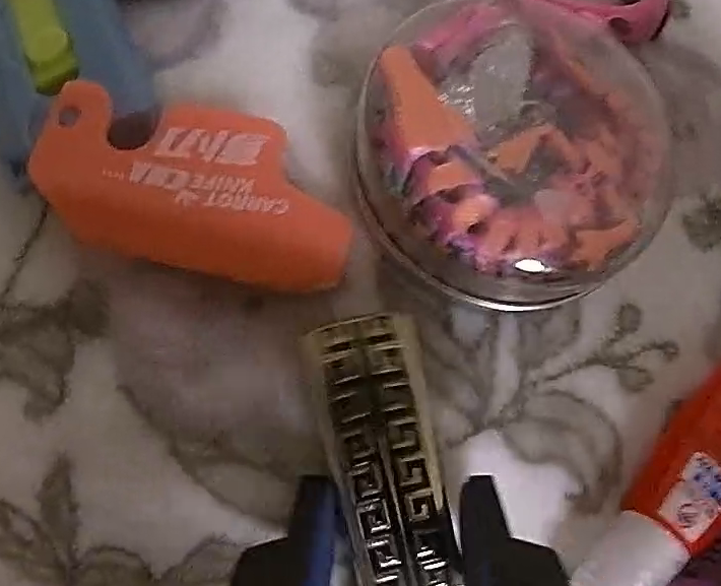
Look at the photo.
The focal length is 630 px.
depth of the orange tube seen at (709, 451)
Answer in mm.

The orange tube seen at (709, 451) sits about 121 mm away.

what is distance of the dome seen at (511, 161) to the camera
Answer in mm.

Depth: 122 mm.

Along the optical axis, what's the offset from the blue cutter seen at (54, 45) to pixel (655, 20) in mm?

Around 22 mm, I think.

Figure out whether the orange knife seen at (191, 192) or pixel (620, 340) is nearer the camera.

The orange knife seen at (191, 192), by the look of it.

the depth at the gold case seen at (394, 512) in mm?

I'd say 117 mm.

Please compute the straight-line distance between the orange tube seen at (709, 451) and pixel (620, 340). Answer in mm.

35 mm or so.

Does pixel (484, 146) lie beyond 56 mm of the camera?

yes

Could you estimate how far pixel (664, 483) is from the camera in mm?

About 122 mm from the camera.

